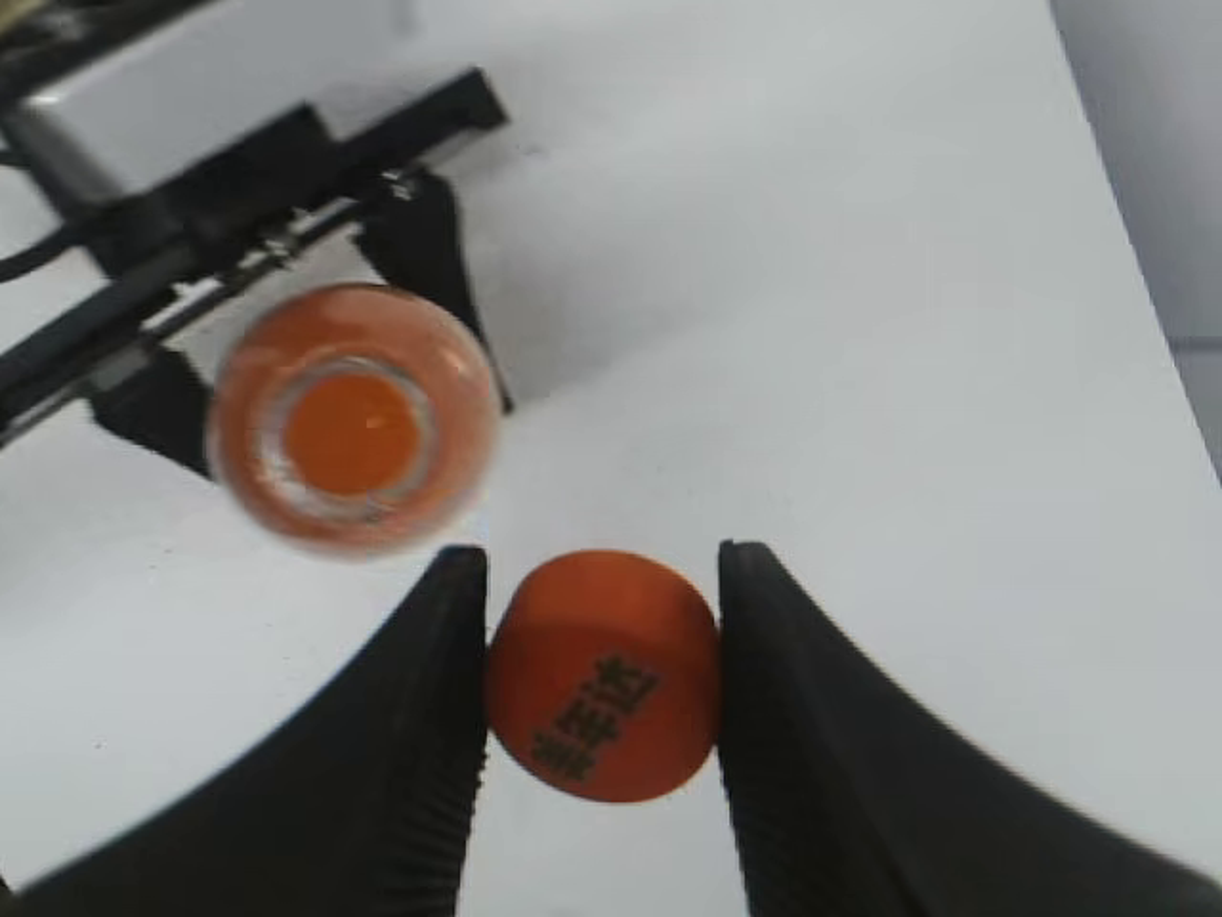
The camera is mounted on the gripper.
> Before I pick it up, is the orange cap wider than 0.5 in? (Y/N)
Y
